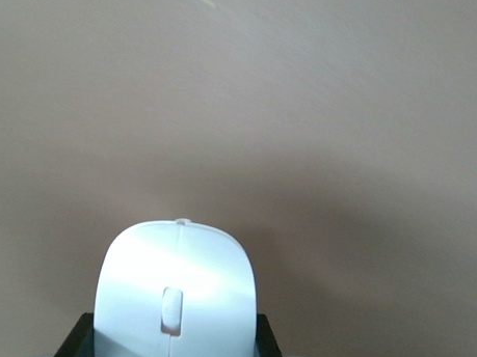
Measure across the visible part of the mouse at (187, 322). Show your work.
Actual size ≈ 5.7 cm
Edges: (94, 322), (255, 322)
Apparent size = 255 - 94 = 161 px
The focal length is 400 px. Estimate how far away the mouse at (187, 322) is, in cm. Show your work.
Depth = focal length × actual size / apparent size = 400 × 5.7 / 161 = 14.2 cm
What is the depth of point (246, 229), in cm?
24.6
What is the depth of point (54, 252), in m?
0.279
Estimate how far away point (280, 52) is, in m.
0.224
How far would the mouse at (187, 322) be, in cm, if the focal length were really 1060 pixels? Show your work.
Depth = focal length × actual size / apparent size = 1060 × 5.7 / 161 = 37.5 cm
